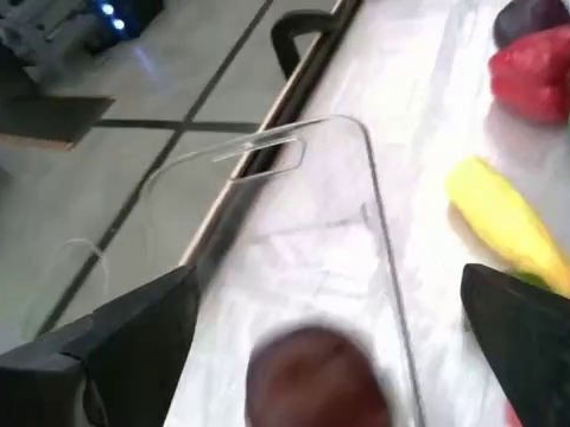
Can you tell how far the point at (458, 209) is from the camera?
The camera is 30.8cm from the point at (458, 209).

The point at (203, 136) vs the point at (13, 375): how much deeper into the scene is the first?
The point at (203, 136) sits 182.4cm further back.

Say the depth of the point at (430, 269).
28.9cm, roughly.

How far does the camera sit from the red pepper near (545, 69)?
Looks like 29.2cm.

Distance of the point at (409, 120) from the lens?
That's 38.1cm.

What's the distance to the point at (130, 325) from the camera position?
Around 7.2cm.

